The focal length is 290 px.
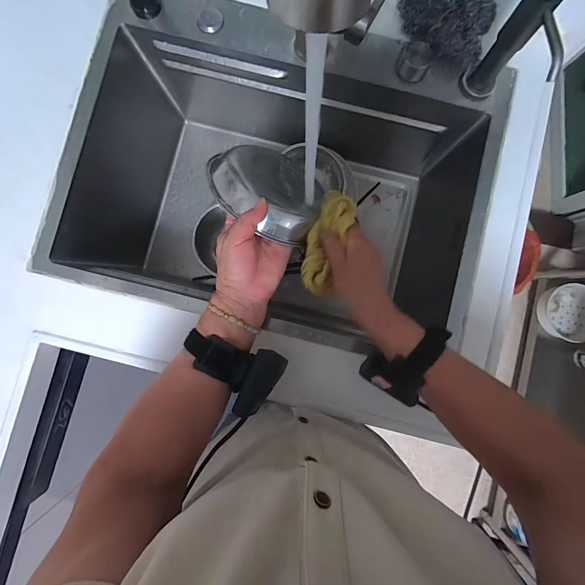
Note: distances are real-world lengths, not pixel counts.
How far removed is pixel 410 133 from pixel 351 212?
0.371m

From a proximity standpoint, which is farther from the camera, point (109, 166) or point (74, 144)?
point (109, 166)

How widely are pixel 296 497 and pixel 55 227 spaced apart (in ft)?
1.505

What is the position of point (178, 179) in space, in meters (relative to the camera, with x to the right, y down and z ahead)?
(-0.243, -0.245, 0.626)

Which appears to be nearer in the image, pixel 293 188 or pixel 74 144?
pixel 293 188

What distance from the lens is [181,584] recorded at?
0.543 ft

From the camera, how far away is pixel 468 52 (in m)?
0.367

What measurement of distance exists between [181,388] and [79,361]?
12.09 inches

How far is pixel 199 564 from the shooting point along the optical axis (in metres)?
0.175

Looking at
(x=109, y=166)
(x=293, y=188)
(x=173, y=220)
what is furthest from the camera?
(x=173, y=220)

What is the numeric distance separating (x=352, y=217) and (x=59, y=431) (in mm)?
557

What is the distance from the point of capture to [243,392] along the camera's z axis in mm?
313

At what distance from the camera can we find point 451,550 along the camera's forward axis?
175mm

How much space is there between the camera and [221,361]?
0.304 m

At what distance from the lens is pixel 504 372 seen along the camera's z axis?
4.125 feet

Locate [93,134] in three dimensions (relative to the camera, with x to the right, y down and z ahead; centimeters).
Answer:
(-29.8, -23.8, 43.7)

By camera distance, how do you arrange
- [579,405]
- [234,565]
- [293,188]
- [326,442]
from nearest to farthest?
1. [234,565]
2. [326,442]
3. [293,188]
4. [579,405]

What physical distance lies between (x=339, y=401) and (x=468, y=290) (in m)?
0.234

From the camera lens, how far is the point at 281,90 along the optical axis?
0.460 meters

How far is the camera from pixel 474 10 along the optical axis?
34.3cm

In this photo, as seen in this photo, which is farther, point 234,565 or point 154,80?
point 154,80

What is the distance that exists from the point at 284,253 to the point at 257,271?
4.0 centimetres

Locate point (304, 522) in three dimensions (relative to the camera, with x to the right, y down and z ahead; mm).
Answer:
(9, 146, 196)
